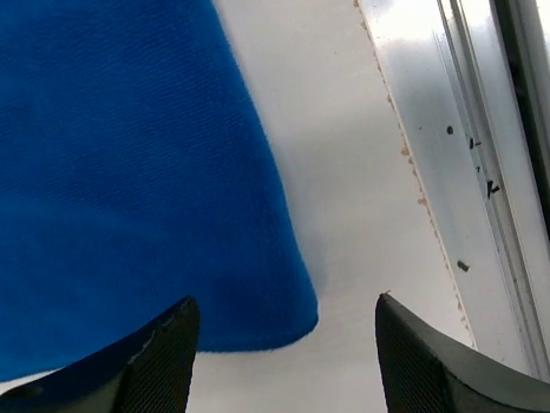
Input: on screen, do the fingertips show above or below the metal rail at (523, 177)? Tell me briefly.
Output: In the frame, the fingertips are below the metal rail at (523, 177).
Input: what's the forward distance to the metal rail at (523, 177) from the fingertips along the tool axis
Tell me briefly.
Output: 0.039 metres from the fingertips.
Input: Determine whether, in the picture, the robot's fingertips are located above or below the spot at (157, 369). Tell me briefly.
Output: The robot's fingertips appear above the spot at (157, 369) in the picture.
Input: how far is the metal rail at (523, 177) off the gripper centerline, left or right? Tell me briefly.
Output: Probably 0.083 metres right.
